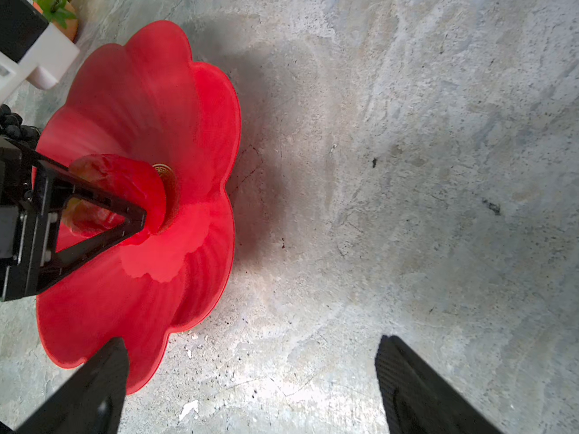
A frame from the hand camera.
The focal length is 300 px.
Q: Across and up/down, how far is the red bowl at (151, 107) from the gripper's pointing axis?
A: 9.1 cm left; 2.3 cm up
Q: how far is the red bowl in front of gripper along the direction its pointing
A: 21.5 cm
